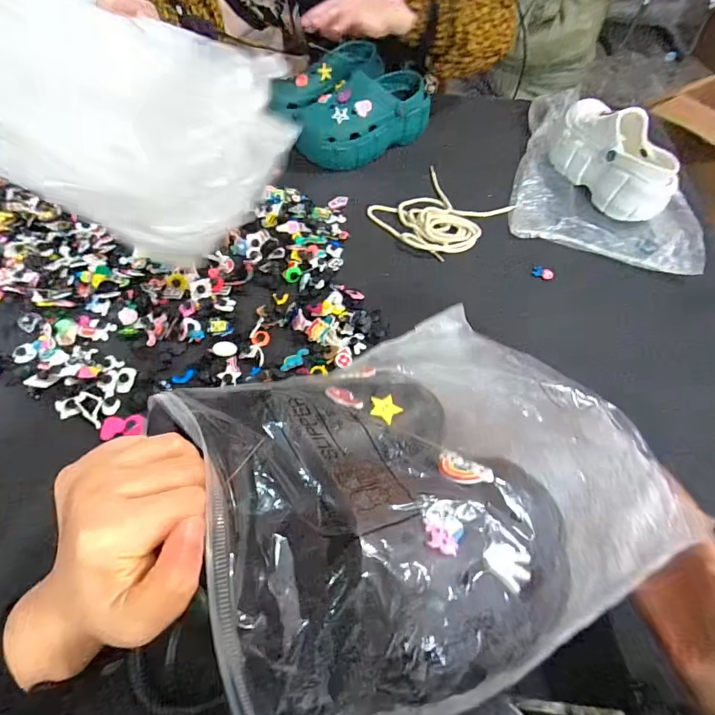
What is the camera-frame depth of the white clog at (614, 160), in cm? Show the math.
Edge pixels: (566, 109), (666, 206)
Actual span parallel to the image plane ≈ 22.6 cm
Span in the image = √((666 - 566)² + (206 - 109)²) = 139 px
Focal length ≈ 410 px
Distance from the camera = focal length · actual span / span in the image = 410 · 22.6 / 139 = 66.7 cm
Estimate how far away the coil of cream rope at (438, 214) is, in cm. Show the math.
Edge pixels: (367, 215), (513, 207)
Actual span parallel to the image plane ≈ 23.5 cm
Span in the image = √((513 - 367)² + (215 - 207)²) = 146 px
Distance from the camera = focal length · actual span / span in the image = 410 · 23.5 / 146 = 66.0 cm
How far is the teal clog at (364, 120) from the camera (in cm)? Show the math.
Edge pixels: (295, 147), (424, 85)
Actual span parallel to the image plane ≈ 25.1 cm
Span in the image = √((424 - 295)² + (147 - 85)²) = 143 px
Distance from the camera = focal length · actual span / span in the image = 410 · 25.1 / 143 = 72.0 cm
